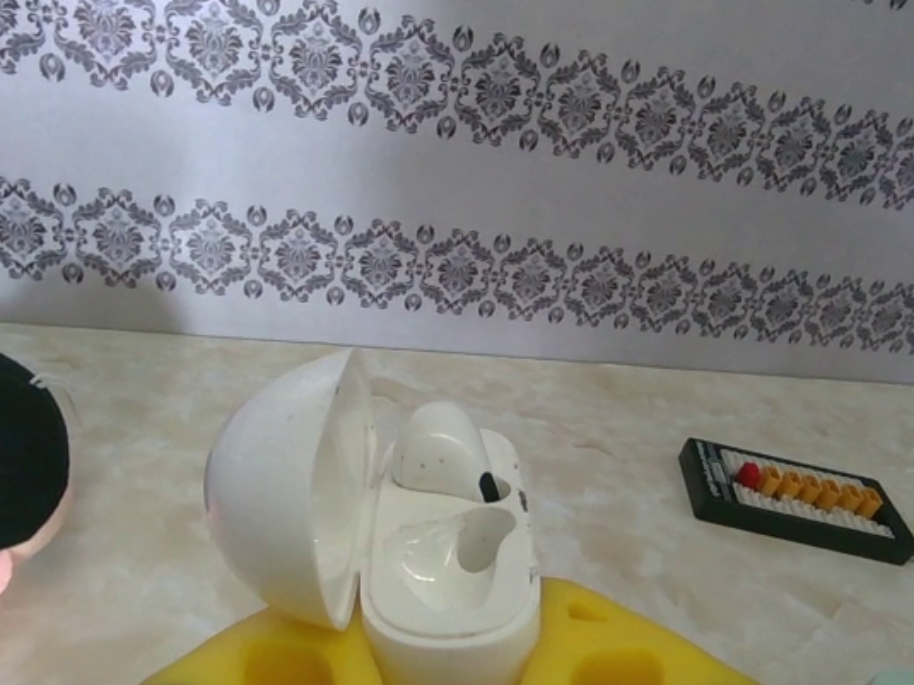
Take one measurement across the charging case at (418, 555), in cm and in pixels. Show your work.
Real span ≈ 4.2 cm
Edge pixels: (260, 391), (523, 664)
Span in pixels = √((523 - 260)² + (664 - 391)²) = 379 px
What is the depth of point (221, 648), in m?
0.07
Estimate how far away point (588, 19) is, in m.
0.43
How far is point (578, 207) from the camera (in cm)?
50.5
